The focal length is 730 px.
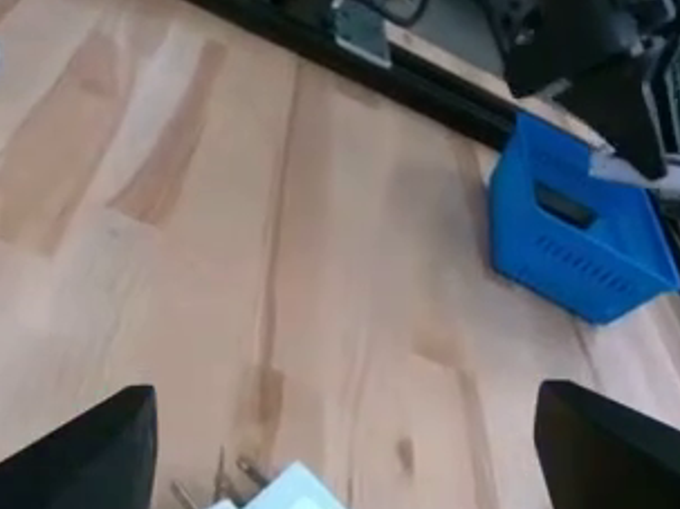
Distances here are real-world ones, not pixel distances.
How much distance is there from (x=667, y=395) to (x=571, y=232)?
5.00 inches

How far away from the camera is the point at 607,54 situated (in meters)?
0.375

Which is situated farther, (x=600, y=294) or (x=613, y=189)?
(x=613, y=189)

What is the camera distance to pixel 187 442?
0.269m

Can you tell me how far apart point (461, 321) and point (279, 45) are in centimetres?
29.1

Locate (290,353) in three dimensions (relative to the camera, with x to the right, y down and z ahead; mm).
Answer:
(-23, 46, 334)

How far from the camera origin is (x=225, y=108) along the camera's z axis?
475 millimetres

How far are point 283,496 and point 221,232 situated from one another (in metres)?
0.167

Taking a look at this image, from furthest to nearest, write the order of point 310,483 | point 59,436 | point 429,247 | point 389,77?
point 389,77
point 429,247
point 310,483
point 59,436

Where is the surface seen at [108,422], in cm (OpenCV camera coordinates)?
(-2.9, 2.1, 8.8)

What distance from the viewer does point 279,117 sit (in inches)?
19.70

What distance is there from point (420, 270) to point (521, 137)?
0.157 metres

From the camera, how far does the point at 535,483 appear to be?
1.147ft

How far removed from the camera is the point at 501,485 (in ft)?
1.106

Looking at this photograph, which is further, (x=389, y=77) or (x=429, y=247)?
(x=389, y=77)

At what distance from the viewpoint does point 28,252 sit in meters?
0.302

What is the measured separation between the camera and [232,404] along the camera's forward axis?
0.295 m

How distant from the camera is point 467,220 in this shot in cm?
52.3

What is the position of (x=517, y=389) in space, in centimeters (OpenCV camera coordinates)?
(9.6, 7.4, 40.0)

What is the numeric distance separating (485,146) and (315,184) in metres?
0.239

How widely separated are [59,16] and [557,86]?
1.002ft

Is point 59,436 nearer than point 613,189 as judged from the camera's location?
Yes

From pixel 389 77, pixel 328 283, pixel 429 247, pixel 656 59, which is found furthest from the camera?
pixel 389 77
